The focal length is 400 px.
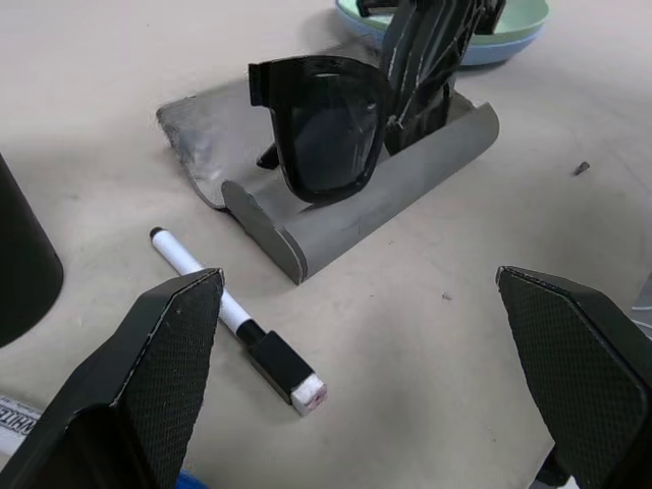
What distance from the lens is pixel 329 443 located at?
139 millimetres

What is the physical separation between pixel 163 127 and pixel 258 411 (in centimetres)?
15.3

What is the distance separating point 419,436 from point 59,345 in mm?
144

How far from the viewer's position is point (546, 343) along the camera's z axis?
0.08 m

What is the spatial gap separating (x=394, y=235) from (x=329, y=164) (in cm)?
6.3

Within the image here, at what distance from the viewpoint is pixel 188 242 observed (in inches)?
7.76

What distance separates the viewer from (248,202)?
0.585ft

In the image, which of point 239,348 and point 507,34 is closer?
point 239,348

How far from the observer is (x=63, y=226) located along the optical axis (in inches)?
7.96

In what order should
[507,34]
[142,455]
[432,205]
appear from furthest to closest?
[507,34], [432,205], [142,455]

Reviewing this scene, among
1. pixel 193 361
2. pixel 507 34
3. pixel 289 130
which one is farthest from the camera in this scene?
pixel 507 34

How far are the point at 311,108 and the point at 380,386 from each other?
4.20 inches

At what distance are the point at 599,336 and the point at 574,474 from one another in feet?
0.09

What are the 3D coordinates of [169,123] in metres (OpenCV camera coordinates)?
(-0.083, -0.066, 0.210)

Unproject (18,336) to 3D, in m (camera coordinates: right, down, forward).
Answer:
(-0.125, 0.036, 0.161)

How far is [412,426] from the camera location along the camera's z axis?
0.14m

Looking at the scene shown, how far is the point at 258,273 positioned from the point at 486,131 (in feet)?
0.52

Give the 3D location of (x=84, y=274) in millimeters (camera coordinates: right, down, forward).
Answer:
(-112, 12, 183)

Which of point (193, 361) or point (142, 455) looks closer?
point (142, 455)

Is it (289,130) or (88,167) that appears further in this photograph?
(88,167)

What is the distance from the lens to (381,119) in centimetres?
16.6

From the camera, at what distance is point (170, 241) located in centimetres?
18.6

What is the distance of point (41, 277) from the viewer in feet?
0.54
